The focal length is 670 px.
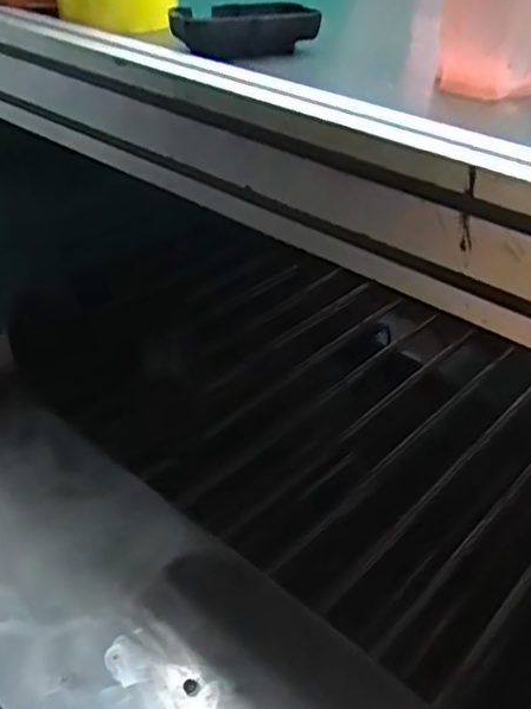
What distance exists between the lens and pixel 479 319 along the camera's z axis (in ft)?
1.13

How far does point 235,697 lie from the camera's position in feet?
1.66

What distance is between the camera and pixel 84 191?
0.59 metres

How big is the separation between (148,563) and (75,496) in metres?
0.12

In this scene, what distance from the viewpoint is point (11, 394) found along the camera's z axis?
2.595ft

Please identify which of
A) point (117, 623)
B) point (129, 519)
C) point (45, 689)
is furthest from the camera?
point (129, 519)

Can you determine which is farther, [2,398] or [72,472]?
[2,398]

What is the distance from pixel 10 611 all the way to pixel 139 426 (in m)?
0.35

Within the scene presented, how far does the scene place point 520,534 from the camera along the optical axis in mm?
876

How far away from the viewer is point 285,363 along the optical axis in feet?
3.03

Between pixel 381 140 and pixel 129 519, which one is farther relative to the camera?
pixel 129 519

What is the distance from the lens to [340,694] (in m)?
0.50

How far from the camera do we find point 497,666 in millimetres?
736

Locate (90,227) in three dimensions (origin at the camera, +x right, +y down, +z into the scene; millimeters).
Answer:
(-163, -118, 633)

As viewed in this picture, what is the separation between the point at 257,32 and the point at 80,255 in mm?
280

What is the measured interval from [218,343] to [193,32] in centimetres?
41.2

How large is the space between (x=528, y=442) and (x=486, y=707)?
33.1 cm

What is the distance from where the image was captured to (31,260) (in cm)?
66.4

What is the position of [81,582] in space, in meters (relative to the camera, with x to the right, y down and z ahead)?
(-0.163, 0.202, 0.580)

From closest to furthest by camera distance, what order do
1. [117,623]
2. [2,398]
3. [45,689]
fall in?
[45,689] → [117,623] → [2,398]

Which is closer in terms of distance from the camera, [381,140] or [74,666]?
[381,140]

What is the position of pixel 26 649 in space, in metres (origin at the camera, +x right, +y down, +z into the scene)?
(-0.195, 0.240, 0.531)

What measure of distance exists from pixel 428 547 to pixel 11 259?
24.45 inches
